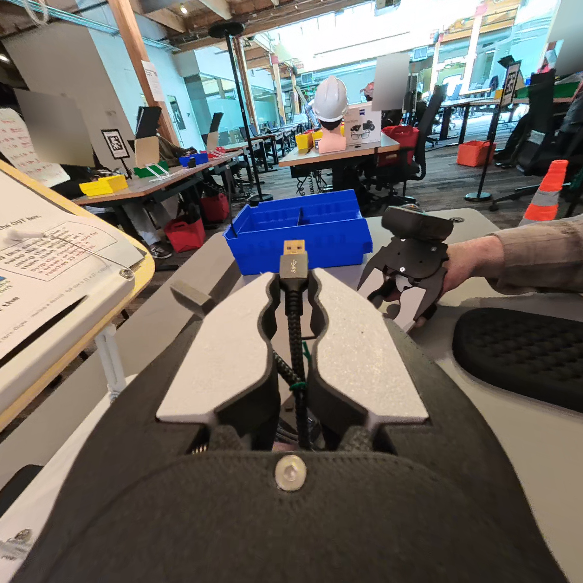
Depth comparison of the spot at pixel (482,234) and the spot at pixel (529,290): the farther is the spot at pixel (482,234).
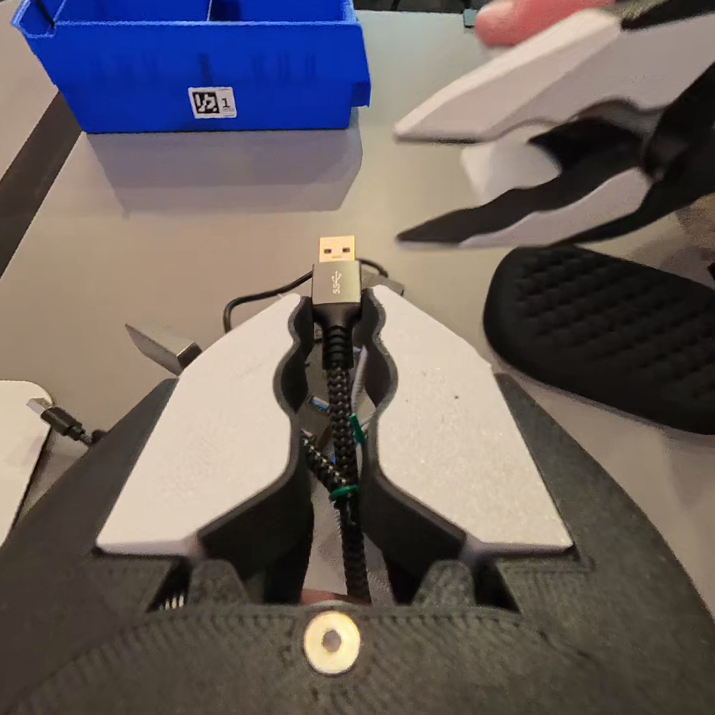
Depth comparison of the loose grey plug at pixel (163,345) and the blue divided bin at pixel (195,32): the farther is the blue divided bin.
